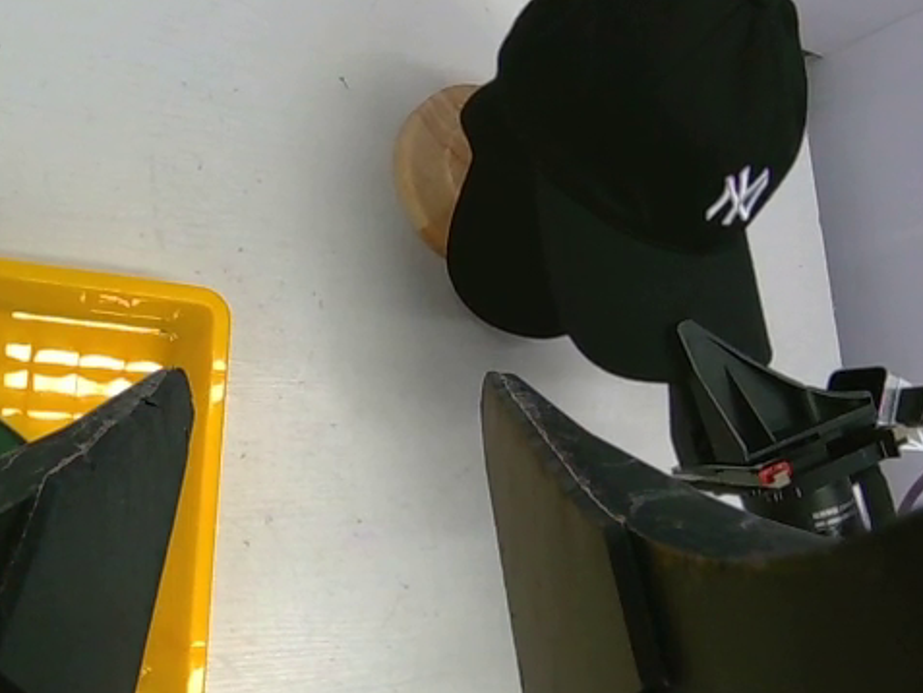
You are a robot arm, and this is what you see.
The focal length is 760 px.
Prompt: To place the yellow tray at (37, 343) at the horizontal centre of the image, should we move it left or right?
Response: right

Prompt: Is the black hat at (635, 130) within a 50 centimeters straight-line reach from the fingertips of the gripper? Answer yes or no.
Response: yes

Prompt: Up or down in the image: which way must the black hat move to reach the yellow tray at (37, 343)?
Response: down

